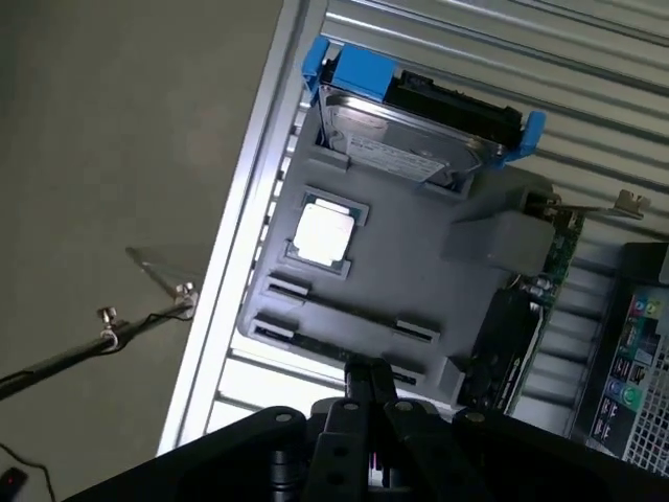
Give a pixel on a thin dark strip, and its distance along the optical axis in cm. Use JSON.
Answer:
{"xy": [314, 342], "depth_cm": 33.9}

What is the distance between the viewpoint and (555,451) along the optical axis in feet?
0.285

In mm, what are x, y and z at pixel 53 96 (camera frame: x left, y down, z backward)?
(852, -483, -1237)

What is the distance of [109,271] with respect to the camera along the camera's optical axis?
1.236 metres

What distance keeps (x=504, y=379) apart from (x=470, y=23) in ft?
0.956

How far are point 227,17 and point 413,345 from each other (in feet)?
4.091

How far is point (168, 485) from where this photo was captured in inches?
2.96

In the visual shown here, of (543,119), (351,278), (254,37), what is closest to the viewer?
(543,119)

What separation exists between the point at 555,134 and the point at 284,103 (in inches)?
9.17

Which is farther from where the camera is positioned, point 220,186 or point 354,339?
point 220,186

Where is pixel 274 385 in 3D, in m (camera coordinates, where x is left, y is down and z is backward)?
(0.052, 0.113, -0.357)

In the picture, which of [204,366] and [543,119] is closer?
[543,119]

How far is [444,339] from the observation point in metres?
0.343

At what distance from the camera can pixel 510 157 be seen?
209 mm

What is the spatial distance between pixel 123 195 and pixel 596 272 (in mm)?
1246

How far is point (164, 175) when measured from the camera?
4.035ft

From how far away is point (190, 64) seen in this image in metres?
1.229

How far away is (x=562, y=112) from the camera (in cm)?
34.9

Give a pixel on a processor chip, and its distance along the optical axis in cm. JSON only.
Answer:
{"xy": [322, 232], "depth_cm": 33.0}
